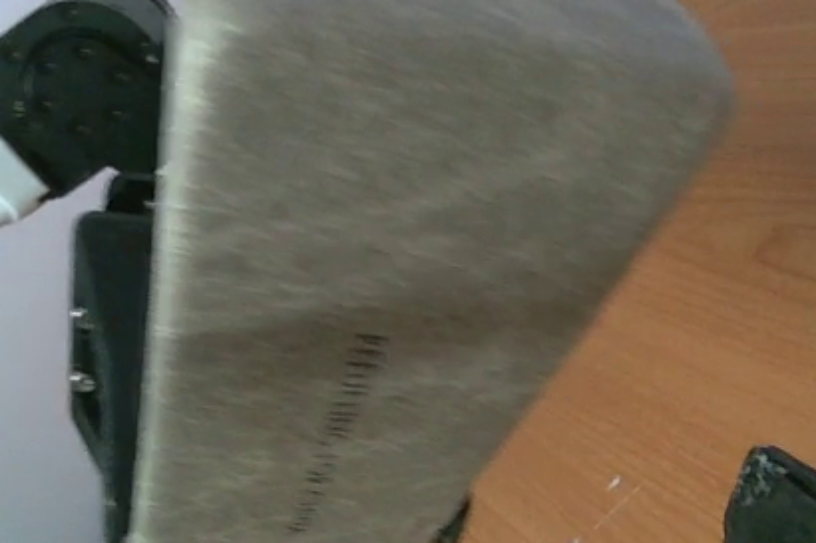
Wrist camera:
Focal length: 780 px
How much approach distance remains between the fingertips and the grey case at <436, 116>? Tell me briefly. Close to 15 mm.
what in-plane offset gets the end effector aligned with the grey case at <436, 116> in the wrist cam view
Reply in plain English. 9 mm right and 40 mm up to line up with the grey case at <436, 116>.
